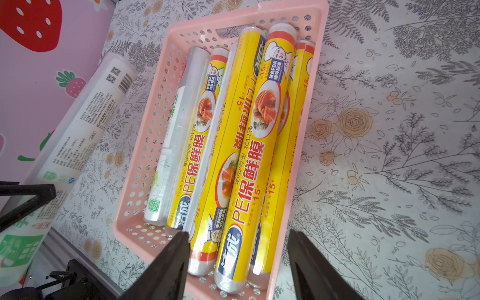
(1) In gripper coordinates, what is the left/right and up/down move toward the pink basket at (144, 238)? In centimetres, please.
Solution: Left by 14.5 centimetres, then down by 14.6 centimetres.
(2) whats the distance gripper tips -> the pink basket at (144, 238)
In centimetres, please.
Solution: Roughly 23.4 centimetres.
